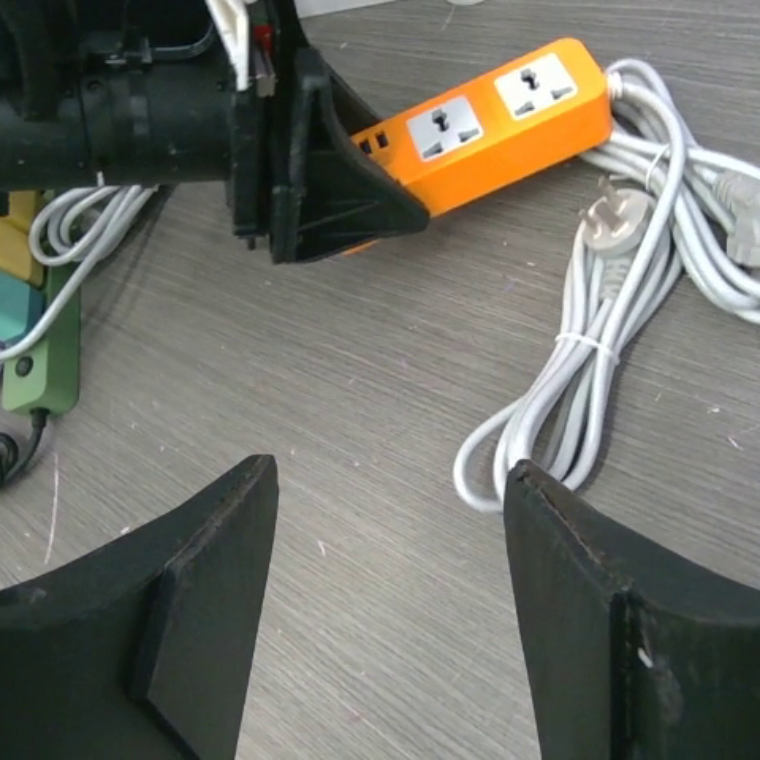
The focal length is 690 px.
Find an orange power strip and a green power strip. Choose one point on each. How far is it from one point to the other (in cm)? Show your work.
Orange power strip: at (518, 119), depth ≈ 33.6 cm
Green power strip: at (41, 376), depth ≈ 48.6 cm
Difference in the image plane ≈ 33.7 cm
Depth difference = 48.6 - 33.6 = 15.0 cm
Straight-line distance = √(difference in the image plane² + depth difference²) = √(33.7² + 15.0²) = 36.9 cm
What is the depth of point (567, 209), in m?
0.384
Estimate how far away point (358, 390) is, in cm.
40.5
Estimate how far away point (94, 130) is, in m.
0.267
